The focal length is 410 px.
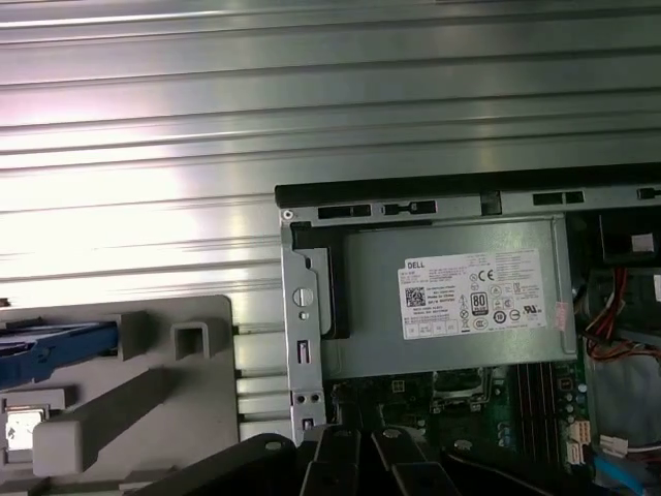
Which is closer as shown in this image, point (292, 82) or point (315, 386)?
point (315, 386)

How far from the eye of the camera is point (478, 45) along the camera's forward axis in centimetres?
38.8

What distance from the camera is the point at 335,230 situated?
0.210m

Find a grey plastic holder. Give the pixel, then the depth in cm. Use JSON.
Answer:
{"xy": [156, 383], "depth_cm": 34.3}

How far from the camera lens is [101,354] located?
316 millimetres

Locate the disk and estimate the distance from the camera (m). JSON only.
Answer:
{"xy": [57, 346], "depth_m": 0.254}

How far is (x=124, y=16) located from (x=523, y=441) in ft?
1.744

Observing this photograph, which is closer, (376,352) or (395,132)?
(376,352)

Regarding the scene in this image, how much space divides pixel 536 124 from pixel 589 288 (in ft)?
0.529

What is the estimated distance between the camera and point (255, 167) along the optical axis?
1.243ft

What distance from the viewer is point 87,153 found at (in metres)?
0.377

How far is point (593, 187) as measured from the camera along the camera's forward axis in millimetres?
211

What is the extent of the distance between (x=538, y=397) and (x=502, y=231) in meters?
0.209

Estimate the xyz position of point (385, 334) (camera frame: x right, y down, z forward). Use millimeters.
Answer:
(29, 43, 215)

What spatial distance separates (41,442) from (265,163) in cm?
26.3

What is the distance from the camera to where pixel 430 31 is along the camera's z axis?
388 millimetres

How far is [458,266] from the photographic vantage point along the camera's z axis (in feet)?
0.710

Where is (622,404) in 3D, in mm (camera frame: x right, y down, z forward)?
(264, 137, 366)

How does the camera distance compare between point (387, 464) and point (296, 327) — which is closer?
point (387, 464)
